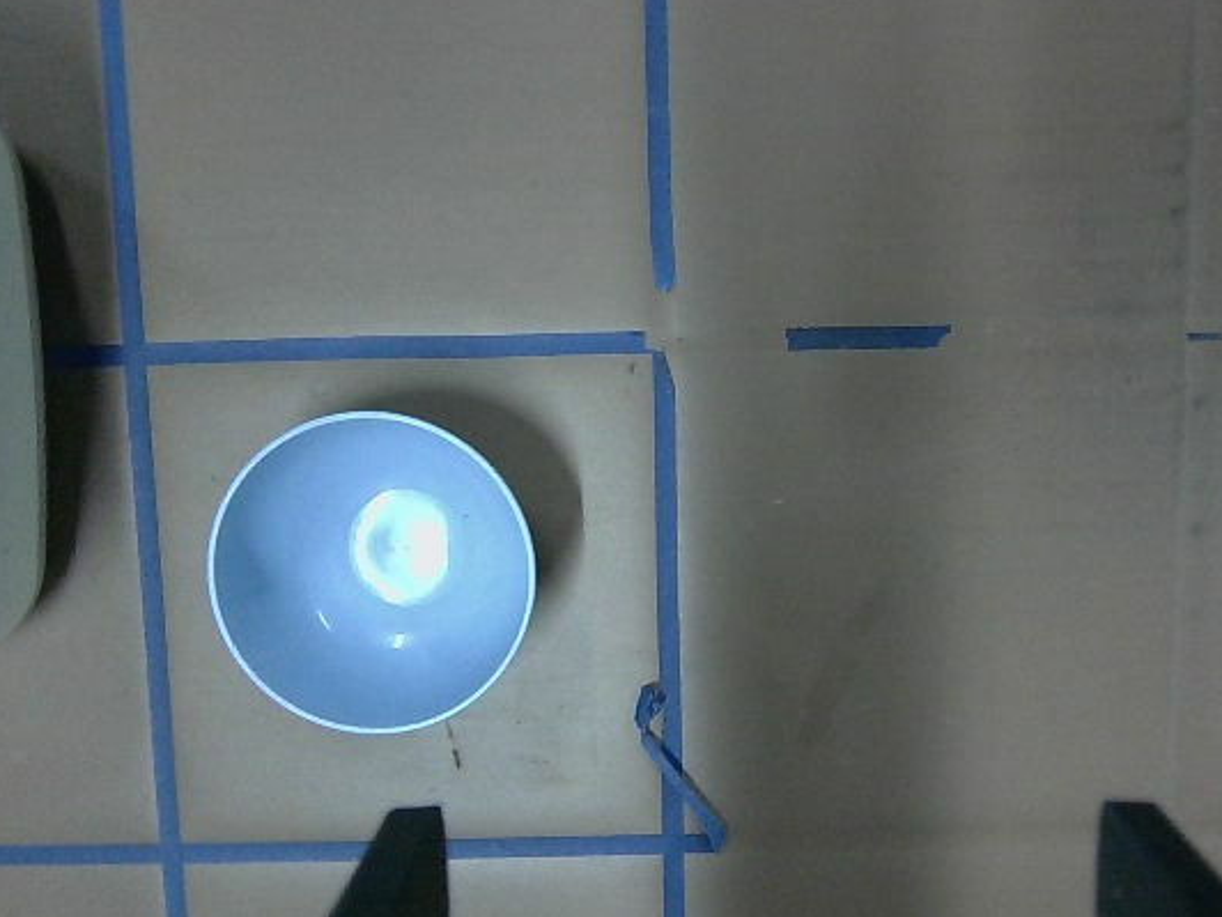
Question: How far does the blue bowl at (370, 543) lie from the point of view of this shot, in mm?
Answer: 495 mm

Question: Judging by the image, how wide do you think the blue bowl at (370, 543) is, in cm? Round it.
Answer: 14 cm

